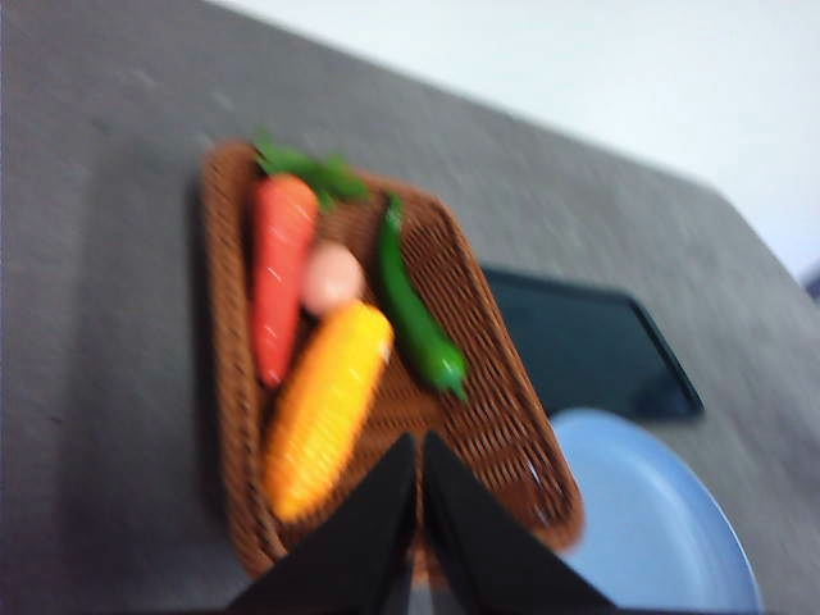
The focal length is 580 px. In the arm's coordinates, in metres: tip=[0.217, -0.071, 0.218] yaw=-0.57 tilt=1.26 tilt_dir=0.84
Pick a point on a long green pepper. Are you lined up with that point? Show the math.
Long green pepper: pixel (418, 320)
Going straight down, the gripper lands: below the picture
Offset right in the picture ≈ 0.071 m
Offset up in the picture ≈ 0.224 m
Picture right, in the arm's axes = (cos(yaw), sin(yaw)) = (cos(-0.57), sin(-0.57)) = (0.842, -0.540)
Picture up, in the arm's axes = (-sin(yaw), cos(yaw)) = (0.540, 0.842)
Move = offset right × picture right + offset up × picture up = 0.071 × (0.842, -0.540) + 0.224 × (0.540, 0.842) = (0.181, 0.150) m
New position = tip + move = (0.217, -0.071) + (0.181, 0.150) = (0.398, 0.079) m
Length of the move = √(0.181² + 0.150²) = 0.235 m
Lined up (within 0.02 m)? 0.235 ≥ 0.02, so no
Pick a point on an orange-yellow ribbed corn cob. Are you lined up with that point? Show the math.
Orange-yellow ribbed corn cob: pixel (327, 408)
Going straight down, the gripper lands: below the picture
Offset right in the picture ≈ 0.014 m
Offset up in the picture ≈ 0.121 m
Picture right, in the arm's axes = (cos(yaw), sin(yaw)) = (cos(-0.57), sin(-0.57)) = (0.842, -0.540)
Picture up, in the arm's axes = (-sin(yaw), cos(yaw)) = (0.540, 0.842)
Move = offset right × picture right + offset up × picture up = 0.014 × (0.842, -0.540) + 0.121 × (0.540, 0.842) = (0.077, 0.094) m
New position = tip + move = (0.217, -0.071) + (0.077, 0.094) = (0.294, 0.023) m
Length of the move = √(0.077² + 0.094²) = 0.122 m
Lined up (within 0.02 m)? 0.122 ≥ 0.02, so no
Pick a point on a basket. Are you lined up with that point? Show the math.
Basket: pixel (500, 436)
Going straight down, the gripper lands: below the picture
Offset right in the picture ≈ 0.133 m
Offset up in the picture ≈ 0.153 m
Picture right, in the arm's axes = (cos(yaw), sin(yaw)) = (cos(-0.57), sin(-0.57)) = (0.842, -0.540)
Picture up, in the arm's axes = (-sin(yaw), cos(yaw)) = (0.540, 0.842)
Move = offset right × picture right + offset up × picture up = 0.133 × (0.842, -0.540) + 0.153 × (0.540, 0.842) = (0.195, 0.057) m
New position = tip + move = (0.217, -0.071) + (0.195, 0.057) = (0.412, -0.014) m
Length of the move = √(0.195² + 0.057²) = 0.203 m
Lined up (within 0.02 m)? 0.203 ≥ 0.02, so no
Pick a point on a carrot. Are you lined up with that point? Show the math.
Carrot: pixel (278, 288)
Going straight down, the gripper lands: below the picture
Offset right in the picture ≈ -0.026 m
Offset up in the picture ≈ 0.200 m
Picture right, in the arm's axes = (cos(yaw), sin(yaw)) = (cos(-0.57), sin(-0.57)) = (0.842, -0.540)
Picture up, in the arm's axes = (-sin(yaw), cos(yaw)) = (0.540, 0.842)
Move = offset right × picture right + offset up × picture up = -0.026 × (0.842, -0.540) + 0.200 × (0.540, 0.842) = (0.086, 0.182) m
New position = tip + move = (0.217, -0.071) + (0.086, 0.182) = (0.303, 0.111) m
Length of the move = √(0.086² + 0.182²) = 0.201 m
Lined up (within 0.02 m)? 0.201 ≥ 0.02, so no
